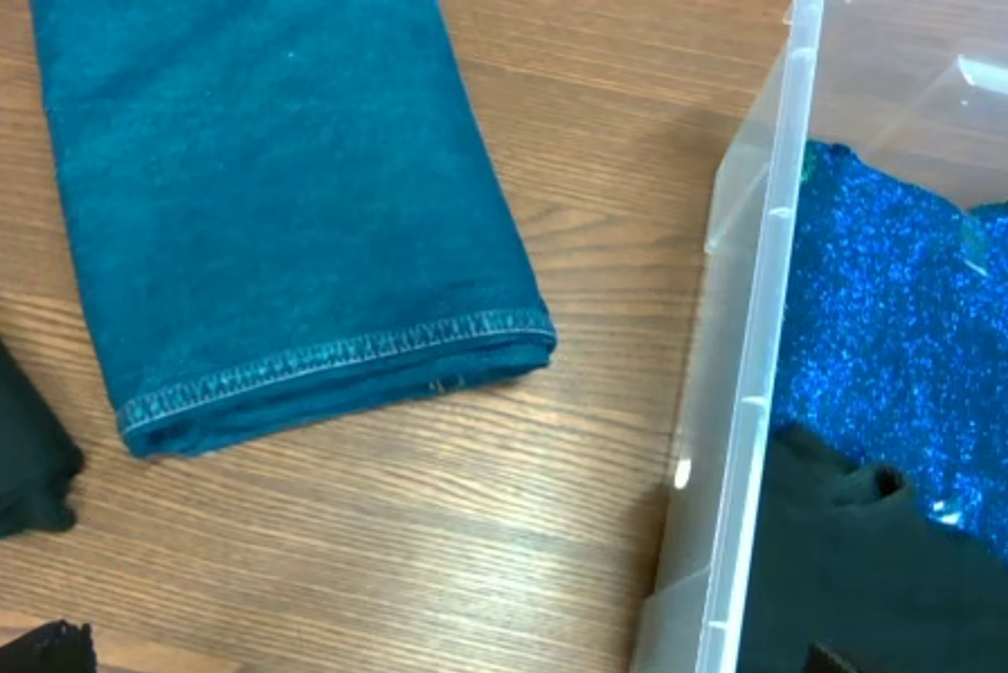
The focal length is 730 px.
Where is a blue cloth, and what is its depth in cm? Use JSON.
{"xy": [311, 291], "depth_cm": 34.3}
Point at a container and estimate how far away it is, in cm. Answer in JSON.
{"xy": [986, 97], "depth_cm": 36.2}
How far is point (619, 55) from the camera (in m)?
0.467
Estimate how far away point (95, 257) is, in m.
0.353
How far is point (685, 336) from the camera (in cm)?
41.3
